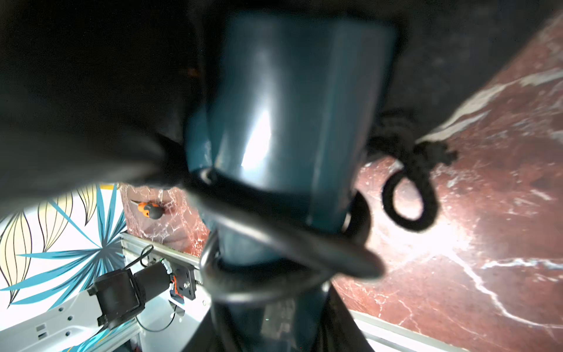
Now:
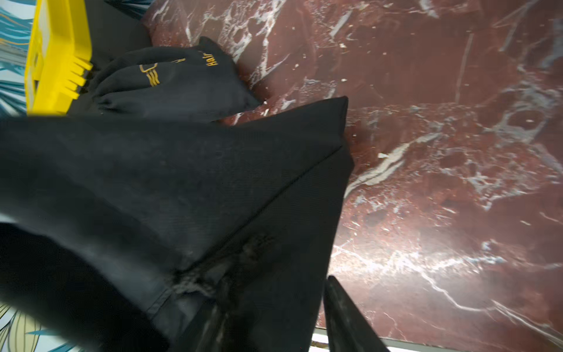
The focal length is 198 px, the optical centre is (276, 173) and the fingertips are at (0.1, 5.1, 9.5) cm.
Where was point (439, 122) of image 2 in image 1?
out of view
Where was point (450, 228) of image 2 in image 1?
[533, 220]
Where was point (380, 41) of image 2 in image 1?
out of view
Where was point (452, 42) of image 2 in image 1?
out of view
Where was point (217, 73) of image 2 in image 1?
out of view
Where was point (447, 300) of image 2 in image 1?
[493, 305]
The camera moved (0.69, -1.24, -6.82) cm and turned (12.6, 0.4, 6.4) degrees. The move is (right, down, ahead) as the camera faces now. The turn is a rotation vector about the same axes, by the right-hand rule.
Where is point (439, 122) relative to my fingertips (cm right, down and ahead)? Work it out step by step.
Match in image 1: out of view, so can't triangulate
Depth by eye ≈ 20.3 cm
Right of the camera ≈ 16.8 cm
Down from the camera ≈ -4.9 cm
Offset = (right, down, depth) − fingertips = (16.8, -4.9, 20.3) − (0.1, 5.1, 9.5) = (16.7, -10.0, 10.8) cm
Between the fingers? no
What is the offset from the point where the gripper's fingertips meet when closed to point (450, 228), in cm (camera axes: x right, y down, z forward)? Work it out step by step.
Match in image 1: (533, 220)
Lens distortion: small
With the camera's turn undone = (533, 220) rotated by (-12.6, -0.4, -6.4) degrees = (552, 237)
Disparity in x = 552 − 450 = 102 px
Pixels from centre = 552 − 276 = 276 px
Depth = (focal length × move right − pixels from centre × move ahead) / disparity = (198 × 0.69 − 276 × (-6.82)) / 102 = (136.62 − (-1882.32)) / 102 = 2018.94 / 102 = 19.8 cm
Right of the camera ≈ 17.5 cm
Down from the camera ≈ 5.2 cm
Offset = (right, down, depth) − fingertips = (17.5, 5.2, 19.8) − (0.1, 5.1, 9.5) = (17.4, 0.1, 10.3) cm
Between the fingers? no
